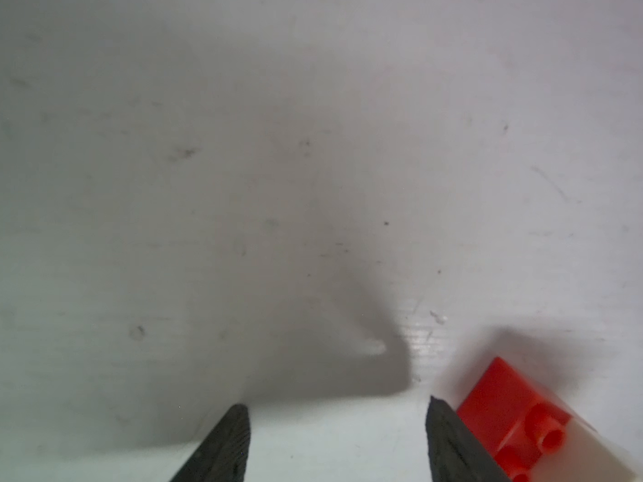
(1) From the camera, how far is the spot at (x=57, y=213)?
A. 7.8 centimeters
B. 14.6 centimeters
Solution: A.
(2) In terms of distance to the camera, which is greater: the spot at (x=39, y=115) or the red brick at (x=495, y=400)?
A. the red brick at (x=495, y=400)
B. the spot at (x=39, y=115)
Solution: A.
(3) What's the depth to the spot at (x=508, y=66)?
A. 1.7 centimeters
B. 3.6 centimeters
C. 7.6 centimeters
Solution: C.
(4) So how far away from us is the white brick at (x=595, y=466) in this picture?
A. 16.8 centimeters
B. 8.0 centimeters
Solution: B.
(5) Could you check if the spot at (x=426, y=365) is closer to the camera than 4 centimeters?
A. No
B. Yes
Solution: A.
